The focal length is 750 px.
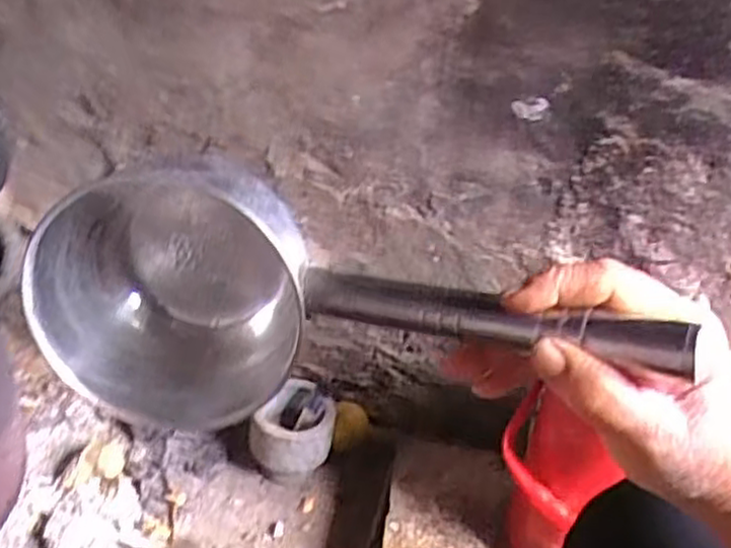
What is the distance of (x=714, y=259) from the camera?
0.85 metres

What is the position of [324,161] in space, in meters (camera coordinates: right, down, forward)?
(-0.046, -0.128, 0.850)

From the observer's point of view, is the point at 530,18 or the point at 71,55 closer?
the point at 530,18

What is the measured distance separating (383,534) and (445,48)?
0.54 m

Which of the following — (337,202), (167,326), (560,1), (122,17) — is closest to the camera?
(167,326)

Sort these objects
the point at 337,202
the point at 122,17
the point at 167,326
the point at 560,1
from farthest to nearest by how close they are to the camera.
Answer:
the point at 337,202, the point at 122,17, the point at 560,1, the point at 167,326

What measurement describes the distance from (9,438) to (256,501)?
0.35 m

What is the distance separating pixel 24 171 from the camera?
0.95m

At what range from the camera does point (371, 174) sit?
0.85 metres

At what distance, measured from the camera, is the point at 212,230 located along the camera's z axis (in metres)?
0.45

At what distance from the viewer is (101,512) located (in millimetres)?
904

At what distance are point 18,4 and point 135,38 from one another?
14.6cm

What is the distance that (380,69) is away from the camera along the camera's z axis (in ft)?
2.52

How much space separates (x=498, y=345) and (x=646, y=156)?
539 mm

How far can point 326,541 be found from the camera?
0.93m

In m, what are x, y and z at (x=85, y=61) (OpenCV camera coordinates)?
(-0.316, -0.240, 0.833)

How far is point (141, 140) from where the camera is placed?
0.88 m

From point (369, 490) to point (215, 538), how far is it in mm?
203

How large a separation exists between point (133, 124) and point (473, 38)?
1.328 feet

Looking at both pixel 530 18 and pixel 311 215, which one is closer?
pixel 530 18

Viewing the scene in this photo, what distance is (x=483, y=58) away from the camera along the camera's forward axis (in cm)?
75.2

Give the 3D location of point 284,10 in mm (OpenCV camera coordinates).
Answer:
(-81, -265, 744)

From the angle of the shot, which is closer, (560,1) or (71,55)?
(560,1)
